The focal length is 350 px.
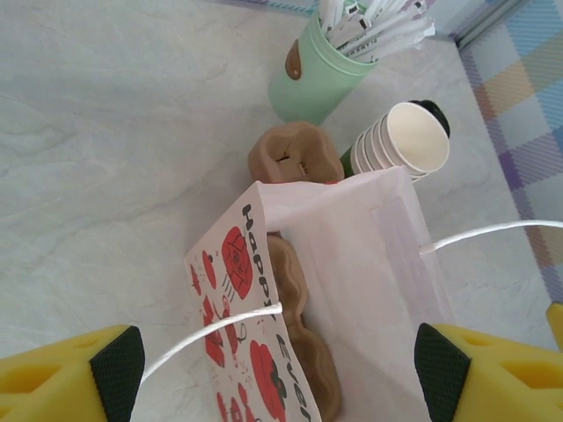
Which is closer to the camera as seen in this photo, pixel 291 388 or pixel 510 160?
pixel 291 388

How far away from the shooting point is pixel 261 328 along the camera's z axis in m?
0.223

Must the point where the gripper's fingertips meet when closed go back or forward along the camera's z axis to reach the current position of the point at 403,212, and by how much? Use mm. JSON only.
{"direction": "forward", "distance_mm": 152}

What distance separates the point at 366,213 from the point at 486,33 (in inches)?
30.49

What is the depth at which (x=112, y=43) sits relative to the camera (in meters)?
0.467

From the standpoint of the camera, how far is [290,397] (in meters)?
0.202

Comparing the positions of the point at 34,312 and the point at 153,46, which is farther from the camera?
the point at 153,46

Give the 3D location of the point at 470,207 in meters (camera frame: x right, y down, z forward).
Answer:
(0.365, -0.010, 0.647)

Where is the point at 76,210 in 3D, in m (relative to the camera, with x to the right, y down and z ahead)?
(-0.228, -0.002, 0.390)

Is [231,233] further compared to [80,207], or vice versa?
[80,207]

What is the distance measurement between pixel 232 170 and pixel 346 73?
7.66 inches

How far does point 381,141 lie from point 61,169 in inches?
14.48

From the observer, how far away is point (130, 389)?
87 mm

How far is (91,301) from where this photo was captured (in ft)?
1.215

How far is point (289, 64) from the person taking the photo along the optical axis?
0.475 meters

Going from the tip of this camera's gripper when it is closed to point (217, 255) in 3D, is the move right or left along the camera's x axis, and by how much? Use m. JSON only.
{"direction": "left", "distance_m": 0.049}

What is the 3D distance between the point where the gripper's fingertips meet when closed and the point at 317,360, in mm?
315

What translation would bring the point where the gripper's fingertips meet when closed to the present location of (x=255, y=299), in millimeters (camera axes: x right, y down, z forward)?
(-14, 21, 131)

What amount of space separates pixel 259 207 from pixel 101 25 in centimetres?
44.1

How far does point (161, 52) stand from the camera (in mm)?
492

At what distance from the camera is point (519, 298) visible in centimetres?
62.7

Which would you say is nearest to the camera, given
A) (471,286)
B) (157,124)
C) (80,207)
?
(80,207)

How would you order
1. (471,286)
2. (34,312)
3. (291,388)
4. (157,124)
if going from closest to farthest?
(291,388) → (34,312) → (157,124) → (471,286)

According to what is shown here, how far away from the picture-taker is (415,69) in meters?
0.707

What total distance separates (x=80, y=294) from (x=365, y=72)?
42.3cm

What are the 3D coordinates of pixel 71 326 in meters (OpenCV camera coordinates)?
(-0.214, 0.119, 0.357)

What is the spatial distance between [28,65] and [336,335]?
0.480 m
